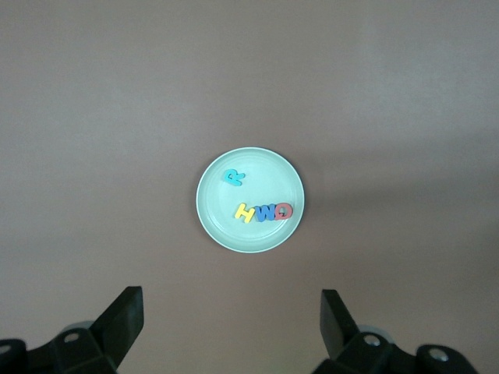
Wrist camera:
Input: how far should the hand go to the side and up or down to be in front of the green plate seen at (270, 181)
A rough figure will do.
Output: Right by 5 centimetres, then up by 4 centimetres
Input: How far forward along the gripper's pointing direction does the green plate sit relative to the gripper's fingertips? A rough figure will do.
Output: 42 centimetres
